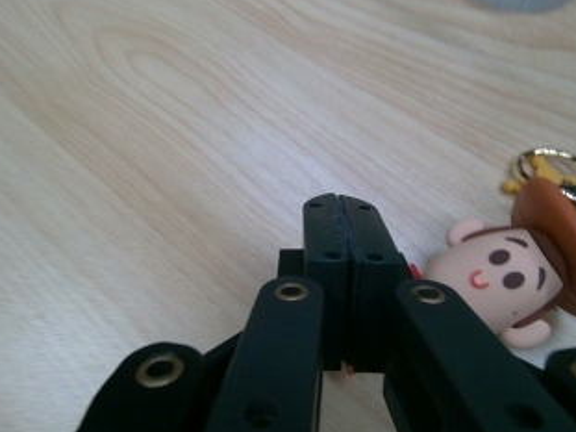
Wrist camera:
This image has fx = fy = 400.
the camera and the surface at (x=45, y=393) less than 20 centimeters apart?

yes

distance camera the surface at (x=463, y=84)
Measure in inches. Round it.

6 inches

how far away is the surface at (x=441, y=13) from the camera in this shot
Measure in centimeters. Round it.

17 centimeters

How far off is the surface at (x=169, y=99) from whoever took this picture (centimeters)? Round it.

16 centimeters

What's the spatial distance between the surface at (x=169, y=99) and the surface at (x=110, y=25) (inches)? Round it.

2 inches

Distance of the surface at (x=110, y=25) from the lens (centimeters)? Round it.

18 centimeters

